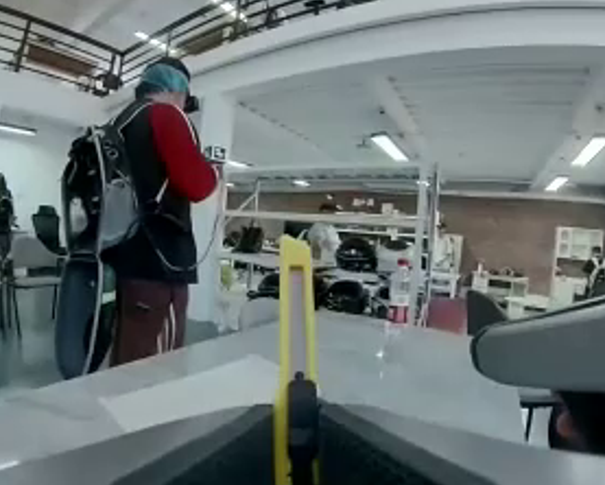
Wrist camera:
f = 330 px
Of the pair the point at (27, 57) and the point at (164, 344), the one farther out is the point at (27, 57).
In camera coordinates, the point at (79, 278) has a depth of 974 millimetres.
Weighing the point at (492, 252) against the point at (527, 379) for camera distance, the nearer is the point at (527, 379).
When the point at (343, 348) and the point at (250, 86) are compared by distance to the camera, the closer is the point at (343, 348).
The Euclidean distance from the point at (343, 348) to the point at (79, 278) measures 881 millimetres.
